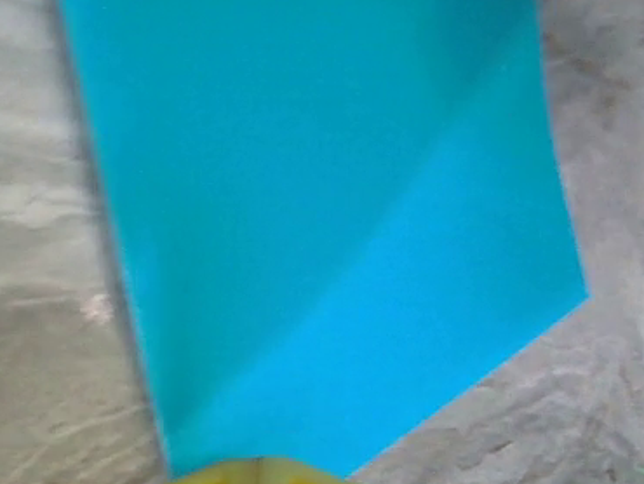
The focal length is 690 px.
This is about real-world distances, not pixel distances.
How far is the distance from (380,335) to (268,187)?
0.040 meters

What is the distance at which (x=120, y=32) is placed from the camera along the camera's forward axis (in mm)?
75

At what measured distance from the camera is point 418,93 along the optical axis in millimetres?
114

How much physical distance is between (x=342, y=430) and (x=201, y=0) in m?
0.075

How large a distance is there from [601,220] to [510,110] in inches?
3.05

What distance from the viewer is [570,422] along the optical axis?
22.2cm

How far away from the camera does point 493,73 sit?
13.0cm

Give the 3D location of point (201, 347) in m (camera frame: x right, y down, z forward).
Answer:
(-0.016, 0.014, 0.091)

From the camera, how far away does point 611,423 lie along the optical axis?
0.255 m

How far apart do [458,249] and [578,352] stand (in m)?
0.097

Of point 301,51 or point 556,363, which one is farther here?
point 556,363

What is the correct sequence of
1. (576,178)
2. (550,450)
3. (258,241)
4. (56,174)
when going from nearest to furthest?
(56,174) < (258,241) < (576,178) < (550,450)

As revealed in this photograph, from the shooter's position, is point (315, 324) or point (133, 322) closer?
point (133, 322)

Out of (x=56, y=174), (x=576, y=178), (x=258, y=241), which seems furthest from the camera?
(x=576, y=178)

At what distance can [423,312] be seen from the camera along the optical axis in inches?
5.16

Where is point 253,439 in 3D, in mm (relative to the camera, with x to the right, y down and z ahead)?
(-10, 30, 103)

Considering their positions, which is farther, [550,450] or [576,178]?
[550,450]

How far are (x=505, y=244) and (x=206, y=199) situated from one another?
0.082 m

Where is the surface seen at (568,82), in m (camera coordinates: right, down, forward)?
(0.056, -0.037, 0.164)

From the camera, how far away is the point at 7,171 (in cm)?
7.1

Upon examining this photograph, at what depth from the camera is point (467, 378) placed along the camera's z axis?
5.89 inches

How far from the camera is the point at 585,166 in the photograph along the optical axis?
0.184 meters

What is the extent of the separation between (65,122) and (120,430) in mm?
42
